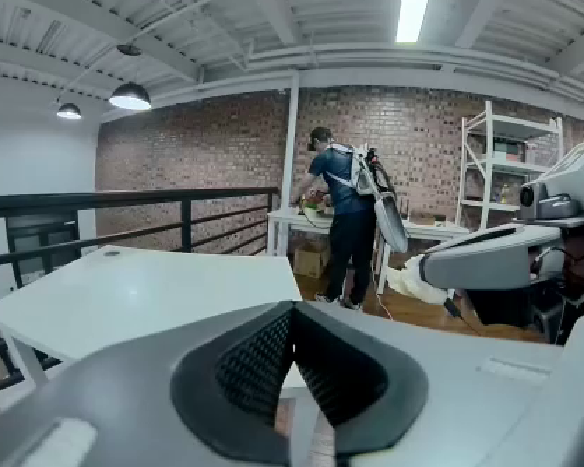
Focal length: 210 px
- Would you say the person at (x=341, y=217) lies more than 4m from where the camera is?
= no
- How far back from the lens is the spot at pixel (x=254, y=151), in m? Roughly is fine. Just the number.
= 2.9
- Could you figure out which of the spot at pixel (x=470, y=203) and the spot at pixel (x=292, y=168) is farther away?
= spot at pixel (x=292, y=168)
- depth of the spot at pixel (x=436, y=62)
(in m) Roughly is fine. Just the number.
= 1.7
- Please tell me the depth of the spot at pixel (x=235, y=27) as seen from the camera. (in m) Roughly is fine. Just the number.
= 1.9
- Is the spot at pixel (x=356, y=16) at less than 1.1m from the camera?
= no
- Depth reading at the spot at pixel (x=414, y=220), in m? Roughly is fine. Just the number.
= 2.0
- how far is it the person at (x=341, y=217) to the spot at pixel (x=414, y=220)
(in m) Roughly is fine. Just the number.
= 0.9
